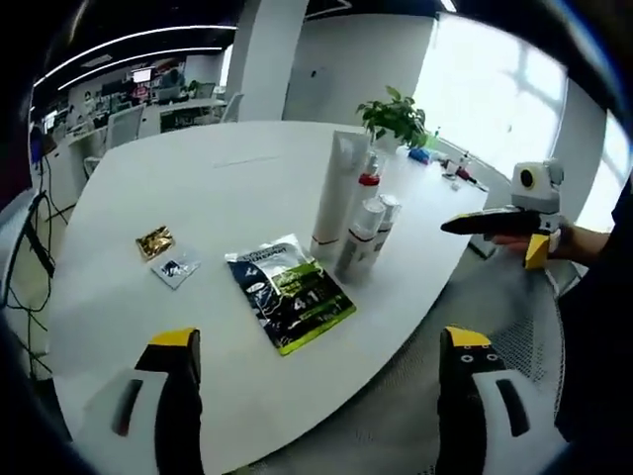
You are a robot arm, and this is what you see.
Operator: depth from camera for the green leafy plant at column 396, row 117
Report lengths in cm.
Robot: Approx. 84.7 cm
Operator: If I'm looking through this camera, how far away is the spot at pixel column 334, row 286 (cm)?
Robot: Approx. 28.0 cm
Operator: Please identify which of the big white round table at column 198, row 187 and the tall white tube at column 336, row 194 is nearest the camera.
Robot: The tall white tube
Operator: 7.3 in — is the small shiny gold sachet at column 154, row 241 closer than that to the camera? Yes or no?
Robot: No
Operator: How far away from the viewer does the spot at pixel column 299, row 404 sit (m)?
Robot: Approx. 0.157 m
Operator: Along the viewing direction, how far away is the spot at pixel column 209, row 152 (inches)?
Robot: Approx. 22.1 in
